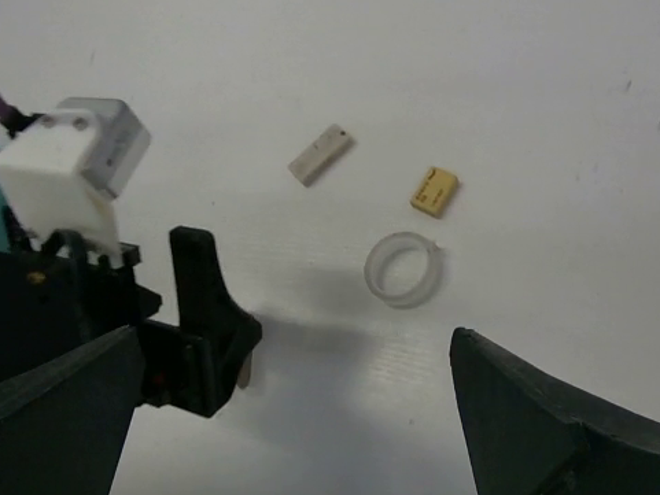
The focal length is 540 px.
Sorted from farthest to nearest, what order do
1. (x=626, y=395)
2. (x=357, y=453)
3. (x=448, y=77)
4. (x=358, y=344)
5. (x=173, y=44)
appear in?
(x=173, y=44) > (x=448, y=77) > (x=358, y=344) > (x=357, y=453) > (x=626, y=395)

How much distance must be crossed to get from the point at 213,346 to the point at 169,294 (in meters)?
0.195

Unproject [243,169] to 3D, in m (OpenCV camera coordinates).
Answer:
(-0.075, -0.067, 0.469)

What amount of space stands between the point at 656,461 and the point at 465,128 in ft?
1.258

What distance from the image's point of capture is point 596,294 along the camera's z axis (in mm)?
354

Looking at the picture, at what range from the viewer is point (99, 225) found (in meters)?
0.233

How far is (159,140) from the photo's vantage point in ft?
1.667

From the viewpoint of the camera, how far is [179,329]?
0.869 ft

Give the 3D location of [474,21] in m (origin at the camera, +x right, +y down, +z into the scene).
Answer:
(0.117, -0.184, 0.447)

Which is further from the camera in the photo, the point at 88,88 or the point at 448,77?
the point at 88,88

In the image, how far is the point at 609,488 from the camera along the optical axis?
2.68 inches

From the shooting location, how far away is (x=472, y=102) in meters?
0.424

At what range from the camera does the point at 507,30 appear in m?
0.436

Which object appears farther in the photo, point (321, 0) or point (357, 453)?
point (321, 0)

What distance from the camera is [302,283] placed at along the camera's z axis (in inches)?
16.47

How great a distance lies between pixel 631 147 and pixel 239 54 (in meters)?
0.342

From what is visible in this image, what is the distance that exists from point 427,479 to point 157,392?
0.187m

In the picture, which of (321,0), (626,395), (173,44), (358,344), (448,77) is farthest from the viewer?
(173,44)

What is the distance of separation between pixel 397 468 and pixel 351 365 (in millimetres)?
76

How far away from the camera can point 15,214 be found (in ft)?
0.798

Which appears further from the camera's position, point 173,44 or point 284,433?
point 173,44

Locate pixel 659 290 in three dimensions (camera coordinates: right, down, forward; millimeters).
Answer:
(209, 27, 344)
